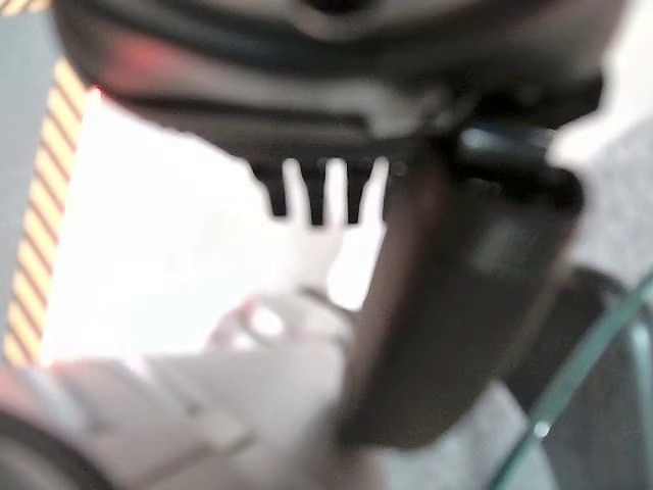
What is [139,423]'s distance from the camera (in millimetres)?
116

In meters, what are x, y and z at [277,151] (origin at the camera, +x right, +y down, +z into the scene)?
(-0.015, -0.024, 0.070)

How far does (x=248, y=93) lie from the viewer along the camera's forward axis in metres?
0.047

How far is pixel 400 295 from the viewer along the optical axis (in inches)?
2.66

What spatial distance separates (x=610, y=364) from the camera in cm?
18.2

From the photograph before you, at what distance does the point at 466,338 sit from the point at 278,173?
0.104 metres

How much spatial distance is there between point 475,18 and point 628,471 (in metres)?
0.227

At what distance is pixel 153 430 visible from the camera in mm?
116

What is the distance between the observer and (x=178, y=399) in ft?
0.436

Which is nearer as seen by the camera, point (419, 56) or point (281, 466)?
point (419, 56)

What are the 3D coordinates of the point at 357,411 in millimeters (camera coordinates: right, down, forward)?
(5, 48, 95)

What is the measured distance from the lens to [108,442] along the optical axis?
0.343 ft

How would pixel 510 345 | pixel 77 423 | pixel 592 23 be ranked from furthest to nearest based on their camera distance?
pixel 77 423 > pixel 510 345 > pixel 592 23

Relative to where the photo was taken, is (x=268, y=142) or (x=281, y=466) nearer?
(x=268, y=142)

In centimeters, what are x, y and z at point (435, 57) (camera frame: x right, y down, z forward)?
(1.2, -2.6, 4.0)

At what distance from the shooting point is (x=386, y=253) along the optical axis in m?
0.074

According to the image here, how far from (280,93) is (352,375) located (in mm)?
77

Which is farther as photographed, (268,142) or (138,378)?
(138,378)

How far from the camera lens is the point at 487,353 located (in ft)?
0.207

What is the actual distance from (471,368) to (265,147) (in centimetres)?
6.5

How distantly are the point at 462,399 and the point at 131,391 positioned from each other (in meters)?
0.127

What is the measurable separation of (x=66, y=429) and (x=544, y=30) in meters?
0.156

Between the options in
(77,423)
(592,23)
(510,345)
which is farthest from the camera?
(77,423)
